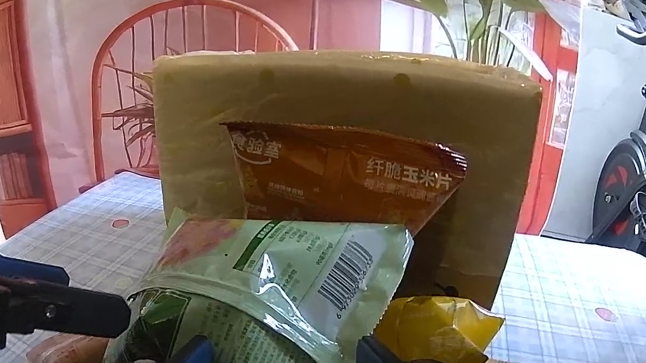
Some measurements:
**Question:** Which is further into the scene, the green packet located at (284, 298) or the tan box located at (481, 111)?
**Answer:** I think the tan box.

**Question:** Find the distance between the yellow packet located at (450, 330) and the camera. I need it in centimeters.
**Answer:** Depth: 19.4 centimeters.

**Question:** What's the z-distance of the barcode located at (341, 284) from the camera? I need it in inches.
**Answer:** Depth: 6.4 inches.

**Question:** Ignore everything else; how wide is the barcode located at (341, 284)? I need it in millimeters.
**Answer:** Close to 14 millimeters.

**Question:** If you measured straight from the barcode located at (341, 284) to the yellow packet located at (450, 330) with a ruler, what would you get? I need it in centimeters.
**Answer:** Best guess: 7.6 centimeters.

